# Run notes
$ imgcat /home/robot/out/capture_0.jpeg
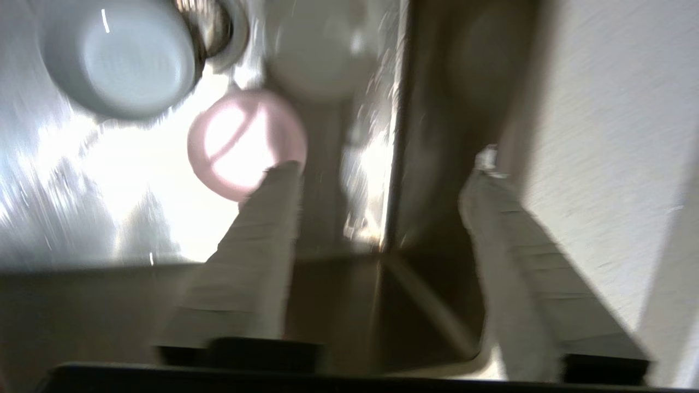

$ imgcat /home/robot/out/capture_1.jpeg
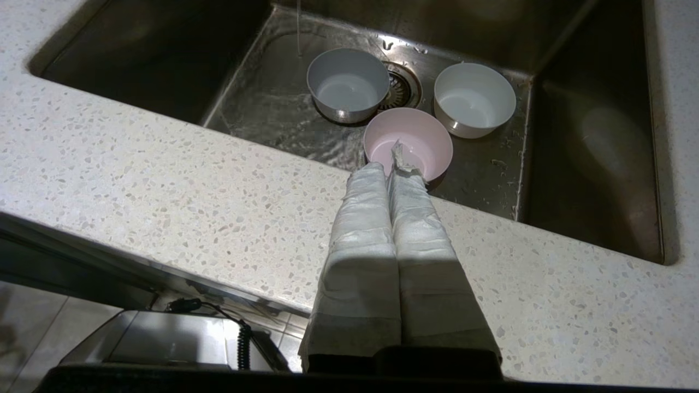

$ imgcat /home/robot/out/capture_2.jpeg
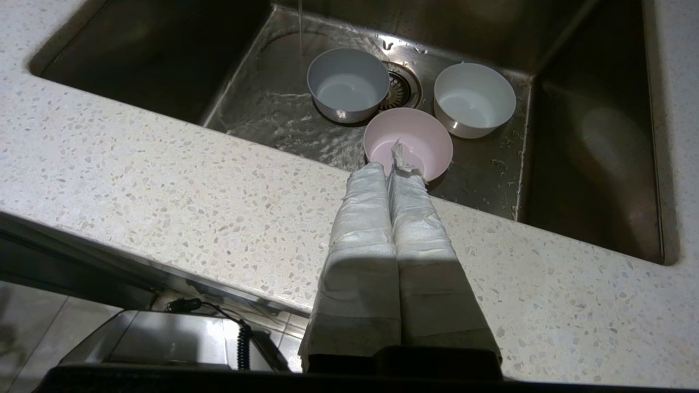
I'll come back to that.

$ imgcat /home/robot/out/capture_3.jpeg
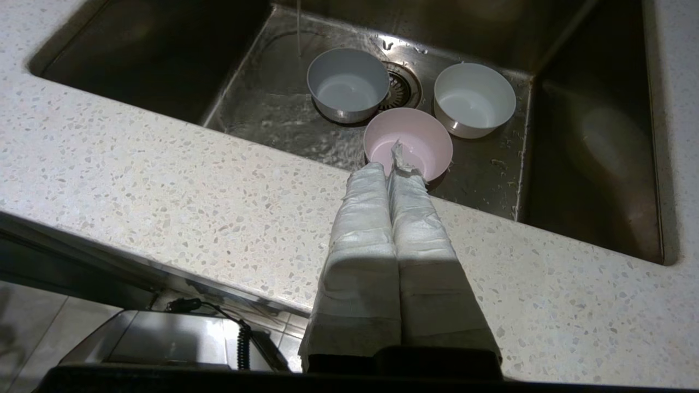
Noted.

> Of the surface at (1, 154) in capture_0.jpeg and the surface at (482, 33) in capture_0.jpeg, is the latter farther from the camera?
nope
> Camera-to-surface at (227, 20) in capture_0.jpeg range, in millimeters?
Around 375 millimetres.
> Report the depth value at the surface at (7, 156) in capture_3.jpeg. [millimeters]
232 millimetres or so.
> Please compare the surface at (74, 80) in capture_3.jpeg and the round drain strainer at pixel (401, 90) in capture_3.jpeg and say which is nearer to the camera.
It looks like the surface at (74, 80) in capture_3.jpeg is nearer.
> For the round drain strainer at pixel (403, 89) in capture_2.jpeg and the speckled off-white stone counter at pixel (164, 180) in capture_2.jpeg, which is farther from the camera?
That's the round drain strainer.
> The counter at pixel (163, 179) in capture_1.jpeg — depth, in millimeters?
233 millimetres or so.
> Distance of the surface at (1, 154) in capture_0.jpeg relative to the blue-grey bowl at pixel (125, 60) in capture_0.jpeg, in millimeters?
~159 millimetres
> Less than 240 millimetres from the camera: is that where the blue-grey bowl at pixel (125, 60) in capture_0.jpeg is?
nope
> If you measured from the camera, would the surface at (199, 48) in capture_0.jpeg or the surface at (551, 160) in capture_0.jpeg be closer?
Should be the surface at (551, 160) in capture_0.jpeg.
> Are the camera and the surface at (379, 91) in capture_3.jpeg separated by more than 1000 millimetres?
nope
